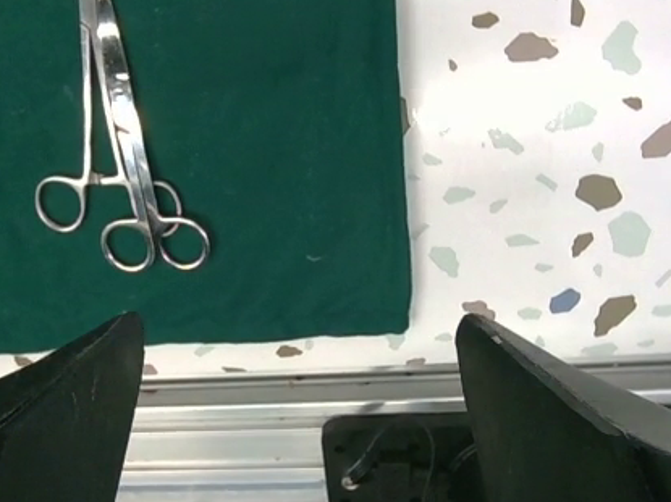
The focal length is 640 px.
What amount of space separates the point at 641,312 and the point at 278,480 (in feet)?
0.72

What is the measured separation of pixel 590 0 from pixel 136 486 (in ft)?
1.16

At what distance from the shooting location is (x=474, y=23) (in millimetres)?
263

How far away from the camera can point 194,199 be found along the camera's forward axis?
0.971 feet

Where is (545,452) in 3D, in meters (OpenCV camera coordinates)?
(0.032, 0.031, 0.098)

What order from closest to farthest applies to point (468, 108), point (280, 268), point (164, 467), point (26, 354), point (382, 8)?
point (382, 8) < point (468, 108) < point (280, 268) < point (26, 354) < point (164, 467)

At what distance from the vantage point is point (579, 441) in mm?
87

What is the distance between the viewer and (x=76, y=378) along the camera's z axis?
0.344 feet

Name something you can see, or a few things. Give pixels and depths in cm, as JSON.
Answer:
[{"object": "scissors", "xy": [117, 165], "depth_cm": 29.0}]

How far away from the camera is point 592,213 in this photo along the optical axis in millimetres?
299

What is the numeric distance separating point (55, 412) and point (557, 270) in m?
0.26

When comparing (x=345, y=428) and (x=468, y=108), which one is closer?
(x=468, y=108)

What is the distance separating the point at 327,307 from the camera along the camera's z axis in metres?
0.32

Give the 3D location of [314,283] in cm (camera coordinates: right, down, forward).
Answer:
(-1.1, 1.6, 31.2)

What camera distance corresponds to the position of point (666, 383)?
334mm

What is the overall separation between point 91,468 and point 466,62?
0.22m

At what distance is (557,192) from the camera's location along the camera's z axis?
29.5cm

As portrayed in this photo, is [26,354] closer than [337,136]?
No
